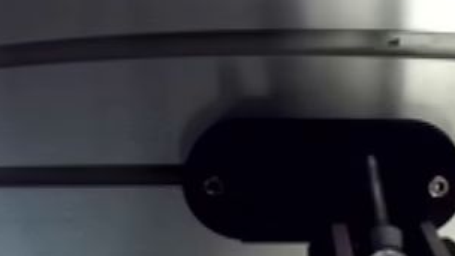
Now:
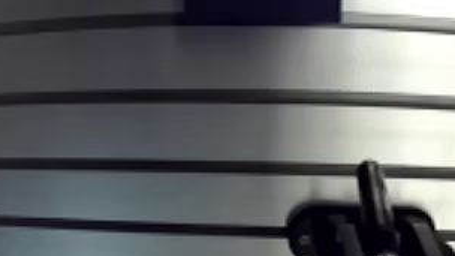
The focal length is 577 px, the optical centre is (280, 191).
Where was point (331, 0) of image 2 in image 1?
out of view
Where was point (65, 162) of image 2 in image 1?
out of view
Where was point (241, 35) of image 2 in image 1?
out of view
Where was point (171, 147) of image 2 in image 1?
out of view
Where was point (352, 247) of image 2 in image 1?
on the gripper
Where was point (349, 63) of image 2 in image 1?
out of view
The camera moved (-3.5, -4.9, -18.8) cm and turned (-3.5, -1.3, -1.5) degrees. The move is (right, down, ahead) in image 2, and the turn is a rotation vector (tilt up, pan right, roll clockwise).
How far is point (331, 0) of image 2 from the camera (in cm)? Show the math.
In image 1: out of view, so can't triangulate
Depth ≈ 25.6 cm
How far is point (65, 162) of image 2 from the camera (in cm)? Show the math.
In image 1: out of view, so can't triangulate
Depth ≈ 38.8 cm
